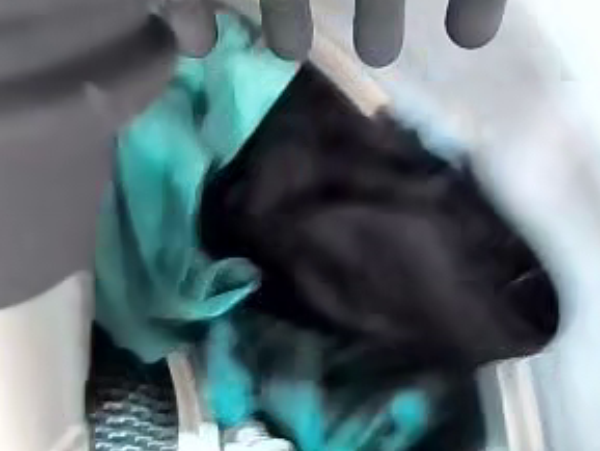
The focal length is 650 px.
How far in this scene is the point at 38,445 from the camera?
7.8 centimetres

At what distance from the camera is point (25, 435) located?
0.251 ft

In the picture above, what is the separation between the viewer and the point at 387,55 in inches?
6.34

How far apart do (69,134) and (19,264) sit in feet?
0.050

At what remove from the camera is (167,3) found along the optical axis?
12.1 centimetres

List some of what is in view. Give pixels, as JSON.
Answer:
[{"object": "teal cloth", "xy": [165, 204]}, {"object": "black cloth", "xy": [362, 231]}]

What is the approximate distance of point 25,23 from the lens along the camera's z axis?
52 mm

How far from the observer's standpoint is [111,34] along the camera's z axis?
5.9 centimetres

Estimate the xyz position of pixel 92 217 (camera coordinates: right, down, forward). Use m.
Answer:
(-0.022, -0.001, 0.071)

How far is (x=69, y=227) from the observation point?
0.069 metres

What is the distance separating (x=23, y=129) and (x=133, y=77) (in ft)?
0.037

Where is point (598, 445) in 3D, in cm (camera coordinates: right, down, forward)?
(12.0, 8.8, 26.1)

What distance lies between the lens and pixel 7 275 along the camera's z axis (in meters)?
0.067
